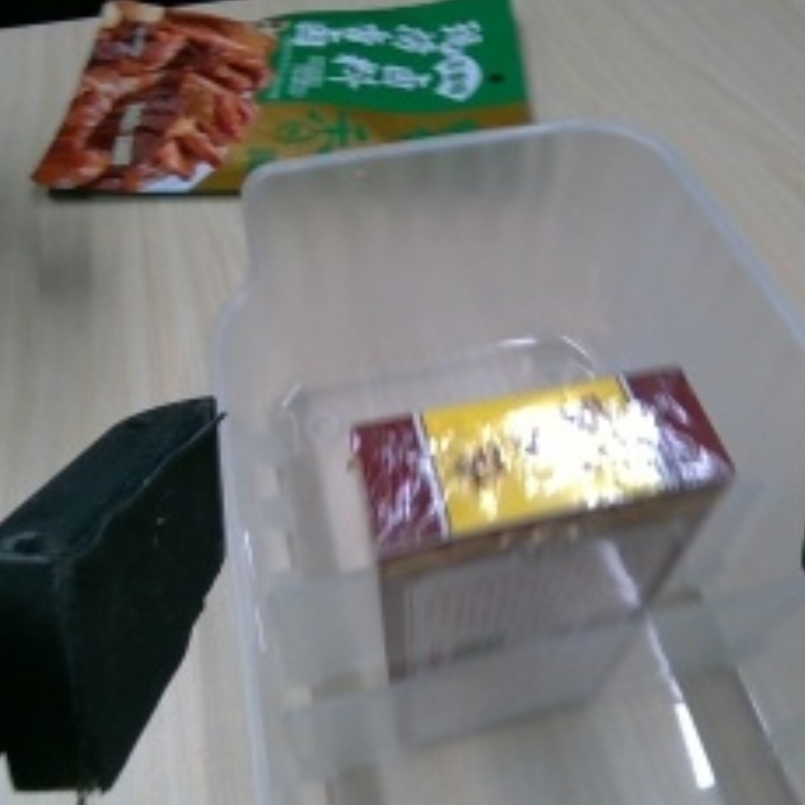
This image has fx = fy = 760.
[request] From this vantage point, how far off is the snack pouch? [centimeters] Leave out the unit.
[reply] 37.2
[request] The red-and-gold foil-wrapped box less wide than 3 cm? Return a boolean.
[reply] False
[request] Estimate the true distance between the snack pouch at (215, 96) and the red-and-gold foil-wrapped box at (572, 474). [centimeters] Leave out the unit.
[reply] 32.5
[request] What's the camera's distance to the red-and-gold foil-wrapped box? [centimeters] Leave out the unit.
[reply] 11.9
